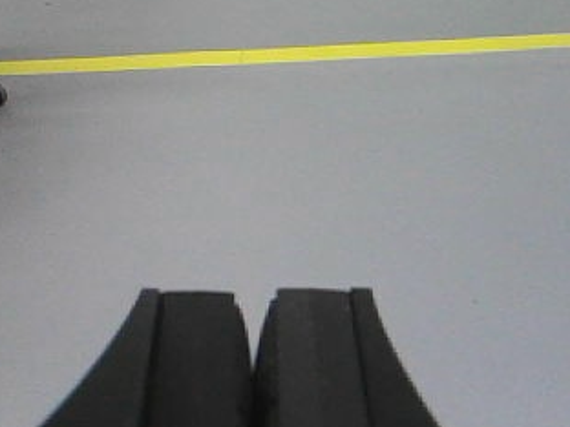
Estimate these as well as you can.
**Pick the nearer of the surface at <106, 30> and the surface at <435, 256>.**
Pretty sure it's the surface at <435, 256>.

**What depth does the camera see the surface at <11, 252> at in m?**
Depth: 1.42 meters.

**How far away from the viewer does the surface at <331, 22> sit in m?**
1.90 meters from the camera.

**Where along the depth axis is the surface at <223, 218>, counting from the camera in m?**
About 1.45 meters.

